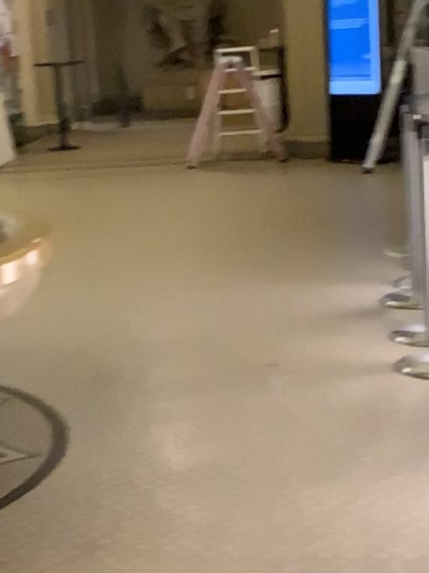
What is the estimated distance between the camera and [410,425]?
4326mm

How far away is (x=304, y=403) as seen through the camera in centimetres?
461

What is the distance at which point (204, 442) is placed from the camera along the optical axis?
4.24m

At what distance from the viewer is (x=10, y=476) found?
401 centimetres
